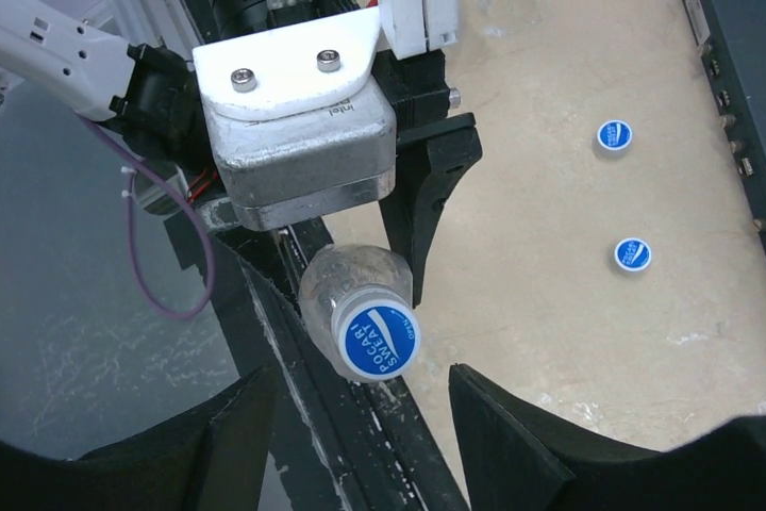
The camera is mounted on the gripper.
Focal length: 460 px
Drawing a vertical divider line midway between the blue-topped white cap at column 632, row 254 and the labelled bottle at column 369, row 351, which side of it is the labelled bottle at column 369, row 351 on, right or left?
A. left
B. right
A.
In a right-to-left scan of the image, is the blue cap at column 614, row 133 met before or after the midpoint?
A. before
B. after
A.
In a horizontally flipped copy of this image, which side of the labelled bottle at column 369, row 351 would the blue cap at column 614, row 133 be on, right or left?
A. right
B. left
B.
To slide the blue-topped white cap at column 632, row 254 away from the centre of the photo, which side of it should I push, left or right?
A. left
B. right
A.
